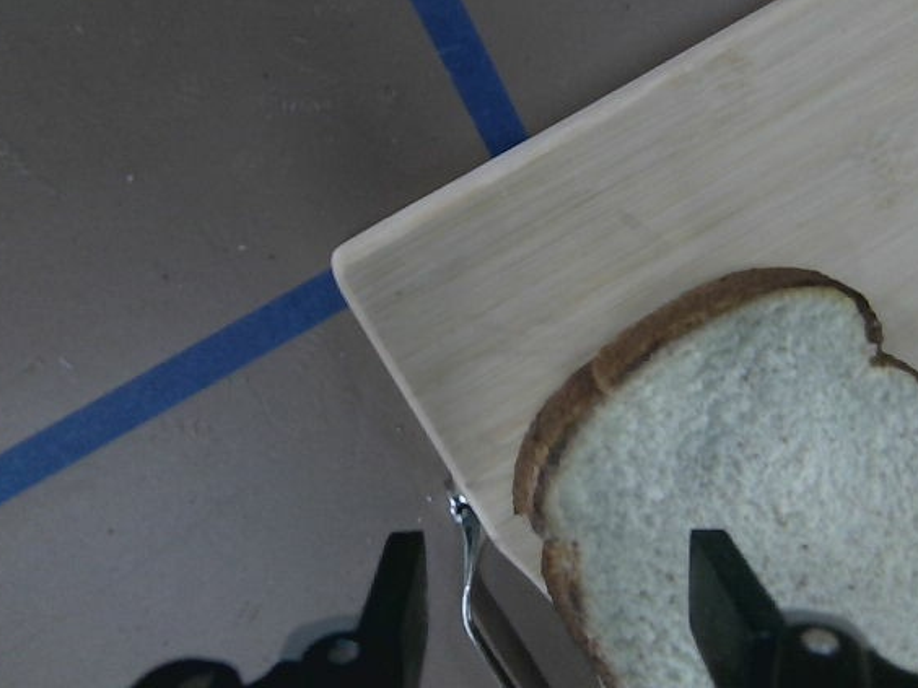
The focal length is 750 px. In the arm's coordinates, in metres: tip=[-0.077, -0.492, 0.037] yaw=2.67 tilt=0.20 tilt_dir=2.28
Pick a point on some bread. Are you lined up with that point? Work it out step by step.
Bread: pixel (751, 412)
Going straight down, the gripper lands at: (546, 553)
Gap right in the picture ≈ 0.048 m
Gap up in the picture ≈ 0.030 m
Picture right, in the arm's axes = (cos(yaw), sin(yaw)) = (cos(2.67), sin(2.67)) = (-0.891, 0.454)
Picture up, in the arm's axes = (-sin(yaw), cos(yaw)) = (-0.454, -0.891)
Move = gap right * picture right + gap up * picture up = 0.048 * (-0.891, 0.454) + 0.030 * (-0.454, -0.891) = (-0.056, -0.005) m
New position = tip + move = (-0.077, -0.492) + (-0.056, -0.005) = (-0.133, -0.497) m
Length of the move = sqrt((-0.056)^2 + (-0.005)^2) = 0.056 m
Lined up (within 0.02 m)? 0.056 >= 0.02, so no
